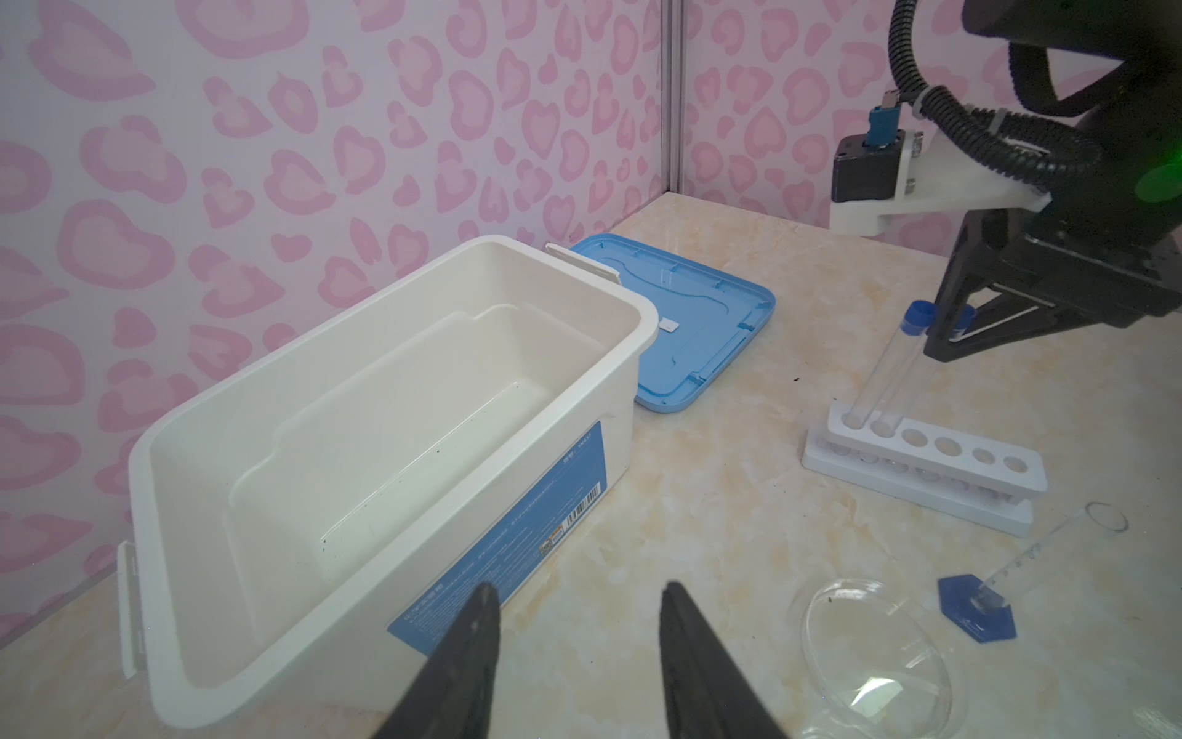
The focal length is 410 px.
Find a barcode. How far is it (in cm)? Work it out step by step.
Location: (593, 496)
Endpoints: (542, 552), (600, 487)
Size in the image = sqrt((600 - 542)**2 + (552 - 487)**2) = 87 px
Physical size ~ 7.2 cm
Depth = focal length * physical size / size in the image = 410 * 7.2 / 87 = 33.9 cm
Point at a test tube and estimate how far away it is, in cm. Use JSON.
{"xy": [917, 321], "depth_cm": 27.4}
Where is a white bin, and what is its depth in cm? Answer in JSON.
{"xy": [317, 486], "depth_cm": 39.0}
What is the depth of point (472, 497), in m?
0.218
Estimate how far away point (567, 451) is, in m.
0.293
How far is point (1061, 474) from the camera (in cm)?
34.8
